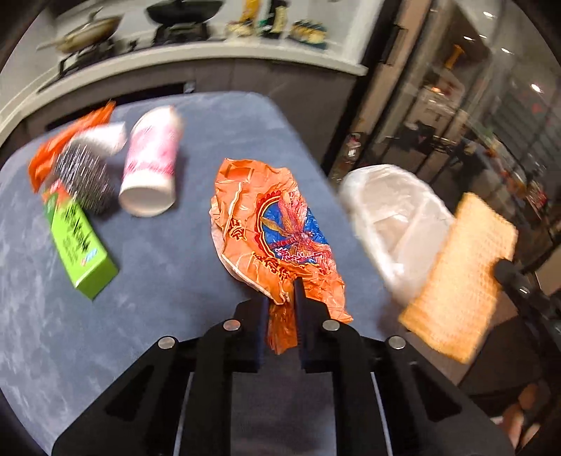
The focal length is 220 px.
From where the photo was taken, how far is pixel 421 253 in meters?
0.365

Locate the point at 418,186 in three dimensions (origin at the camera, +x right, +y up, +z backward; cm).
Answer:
(25.1, 7.5, -33.1)

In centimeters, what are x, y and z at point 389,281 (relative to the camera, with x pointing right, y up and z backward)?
(10.9, -5.4, -19.5)

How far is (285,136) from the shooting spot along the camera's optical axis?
0.301 metres

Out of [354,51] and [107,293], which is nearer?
[107,293]

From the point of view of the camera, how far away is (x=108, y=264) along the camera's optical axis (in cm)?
12.6

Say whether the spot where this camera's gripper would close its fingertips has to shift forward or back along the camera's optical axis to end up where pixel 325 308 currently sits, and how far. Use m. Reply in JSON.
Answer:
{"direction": "back", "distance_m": 0.042}

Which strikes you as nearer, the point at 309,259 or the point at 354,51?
the point at 309,259

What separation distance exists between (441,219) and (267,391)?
0.394 metres

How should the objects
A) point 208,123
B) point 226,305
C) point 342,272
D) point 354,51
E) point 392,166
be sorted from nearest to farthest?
point 226,305 < point 342,272 < point 208,123 < point 392,166 < point 354,51

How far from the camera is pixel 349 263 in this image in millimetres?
202

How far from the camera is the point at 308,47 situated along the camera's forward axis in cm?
68.7

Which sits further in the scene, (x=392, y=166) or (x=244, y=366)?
(x=392, y=166)

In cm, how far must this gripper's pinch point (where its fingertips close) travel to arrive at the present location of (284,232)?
3.4

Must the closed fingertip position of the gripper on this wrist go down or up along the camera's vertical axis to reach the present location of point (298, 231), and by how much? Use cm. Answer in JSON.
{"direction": "up", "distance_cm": 3.2}

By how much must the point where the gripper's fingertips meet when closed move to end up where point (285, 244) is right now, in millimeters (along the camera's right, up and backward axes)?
(3, 24, -5)

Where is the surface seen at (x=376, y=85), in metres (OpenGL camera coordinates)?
(0.429, 0.638, -0.746)

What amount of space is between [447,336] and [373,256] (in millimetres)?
116

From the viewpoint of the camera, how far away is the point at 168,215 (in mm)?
185

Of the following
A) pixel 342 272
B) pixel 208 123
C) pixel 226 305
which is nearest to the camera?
pixel 226 305

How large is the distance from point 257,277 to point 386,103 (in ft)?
2.769

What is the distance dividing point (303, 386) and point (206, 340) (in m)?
0.108

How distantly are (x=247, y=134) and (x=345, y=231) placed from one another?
18.8 centimetres

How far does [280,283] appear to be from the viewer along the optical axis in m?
0.113

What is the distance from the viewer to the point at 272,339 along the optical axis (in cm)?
11.0

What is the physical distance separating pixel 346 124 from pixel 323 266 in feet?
3.226

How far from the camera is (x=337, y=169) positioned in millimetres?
1168
